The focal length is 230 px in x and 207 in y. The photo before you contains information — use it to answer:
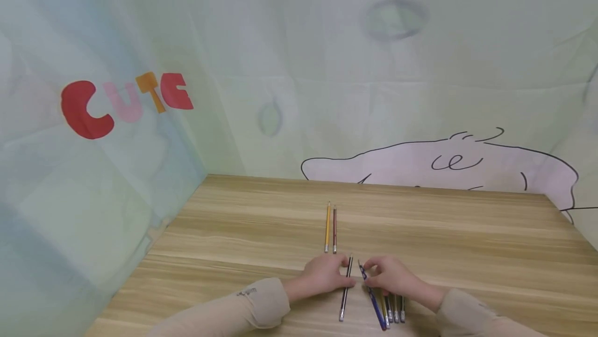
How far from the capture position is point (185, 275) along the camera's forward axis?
1.550ft

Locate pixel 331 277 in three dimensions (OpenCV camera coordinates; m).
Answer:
(0.042, 0.216, 0.408)

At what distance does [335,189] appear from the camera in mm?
674

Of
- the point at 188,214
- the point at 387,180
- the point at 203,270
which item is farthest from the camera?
the point at 387,180

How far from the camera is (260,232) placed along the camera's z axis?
21.80 inches

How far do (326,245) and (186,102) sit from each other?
0.518m

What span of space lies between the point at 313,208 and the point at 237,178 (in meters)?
0.272

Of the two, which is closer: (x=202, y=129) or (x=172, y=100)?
(x=172, y=100)

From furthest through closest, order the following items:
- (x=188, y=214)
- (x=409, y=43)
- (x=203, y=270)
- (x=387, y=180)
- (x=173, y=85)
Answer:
(x=387, y=180) > (x=188, y=214) > (x=173, y=85) > (x=203, y=270) > (x=409, y=43)

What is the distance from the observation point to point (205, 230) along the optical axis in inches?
22.18

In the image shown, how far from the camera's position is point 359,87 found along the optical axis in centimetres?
48.7

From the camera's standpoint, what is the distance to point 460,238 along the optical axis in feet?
1.731

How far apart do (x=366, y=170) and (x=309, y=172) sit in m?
0.170

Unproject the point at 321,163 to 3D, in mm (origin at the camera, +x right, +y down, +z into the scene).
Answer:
(37, -18, 660)

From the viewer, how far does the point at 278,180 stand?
71.3cm

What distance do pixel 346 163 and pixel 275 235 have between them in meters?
0.289

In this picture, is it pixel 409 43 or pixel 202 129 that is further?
pixel 202 129

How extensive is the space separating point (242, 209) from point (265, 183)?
123 mm

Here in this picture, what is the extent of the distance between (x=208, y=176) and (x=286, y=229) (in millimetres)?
340

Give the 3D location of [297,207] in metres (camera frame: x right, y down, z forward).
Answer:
(-0.029, 0.117, 0.620)

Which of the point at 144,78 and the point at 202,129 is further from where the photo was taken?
the point at 202,129

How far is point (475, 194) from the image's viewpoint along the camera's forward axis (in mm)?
637

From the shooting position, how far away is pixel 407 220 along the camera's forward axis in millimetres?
572
